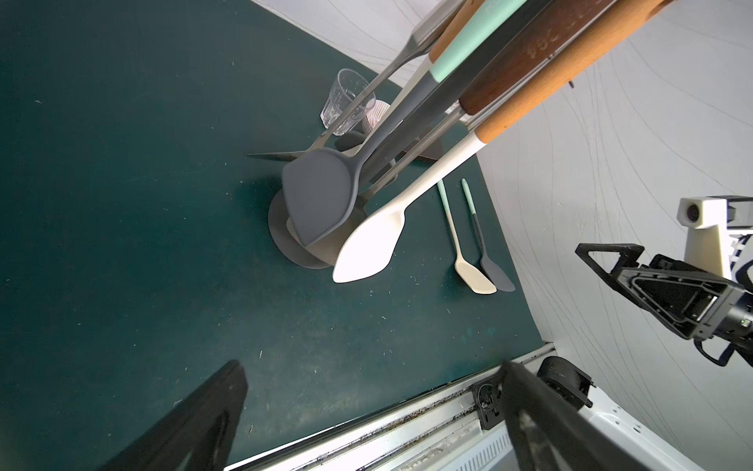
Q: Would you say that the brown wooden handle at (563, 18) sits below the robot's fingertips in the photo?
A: No.
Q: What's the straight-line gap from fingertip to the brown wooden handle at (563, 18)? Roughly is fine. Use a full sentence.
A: The gap from the gripper tips to the brown wooden handle at (563, 18) is around 18 centimeters.
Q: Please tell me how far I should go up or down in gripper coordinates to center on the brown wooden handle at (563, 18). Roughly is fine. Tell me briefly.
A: It's 12 centimeters up in the gripper's frame.
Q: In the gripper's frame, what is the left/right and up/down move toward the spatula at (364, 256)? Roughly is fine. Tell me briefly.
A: Move the gripper 1 centimeter left and 9 centimeters down.
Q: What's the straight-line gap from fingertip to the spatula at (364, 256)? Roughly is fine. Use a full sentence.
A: The gap from the gripper tips to the spatula at (364, 256) is around 23 centimeters.
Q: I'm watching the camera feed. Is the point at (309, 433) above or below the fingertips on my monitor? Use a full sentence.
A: The point at (309, 433) appears below the fingertips in the picture.
